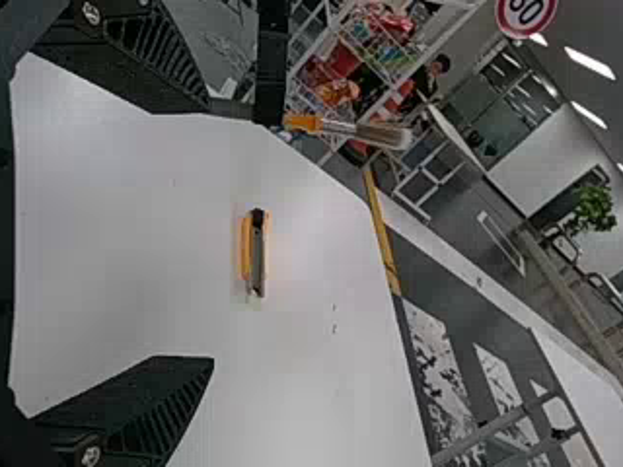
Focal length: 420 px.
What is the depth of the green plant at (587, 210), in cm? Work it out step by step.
True size ≈ 74.7 cm
Edges: (584, 185), (591, 230)
Size in the image = √((591 − 584)² + (230 − 185)²) = 46 px
Depth = focal length × true size / size in the image = 420 × 74.7 / 46 = 682.0 cm
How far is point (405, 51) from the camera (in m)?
1.222
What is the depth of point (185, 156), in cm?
55.8
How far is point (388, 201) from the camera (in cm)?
358.0
